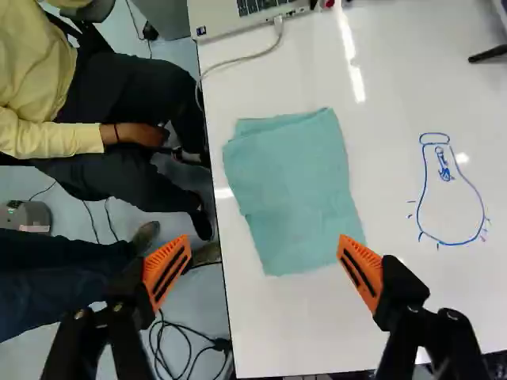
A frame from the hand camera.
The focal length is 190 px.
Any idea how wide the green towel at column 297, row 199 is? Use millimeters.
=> 171
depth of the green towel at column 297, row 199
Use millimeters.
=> 285
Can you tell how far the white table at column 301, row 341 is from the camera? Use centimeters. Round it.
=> 27
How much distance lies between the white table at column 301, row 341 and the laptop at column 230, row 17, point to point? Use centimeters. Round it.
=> 55
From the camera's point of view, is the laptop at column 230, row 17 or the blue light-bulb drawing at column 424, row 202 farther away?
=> laptop
